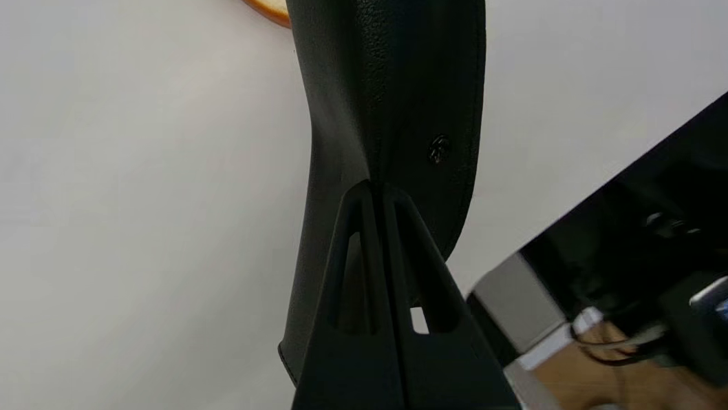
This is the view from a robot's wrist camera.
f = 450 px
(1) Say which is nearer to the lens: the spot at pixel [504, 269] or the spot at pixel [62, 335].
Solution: The spot at pixel [62, 335]
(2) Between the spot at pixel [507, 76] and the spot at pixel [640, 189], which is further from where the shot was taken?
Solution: The spot at pixel [640, 189]
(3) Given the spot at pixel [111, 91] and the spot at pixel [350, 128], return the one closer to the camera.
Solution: The spot at pixel [350, 128]
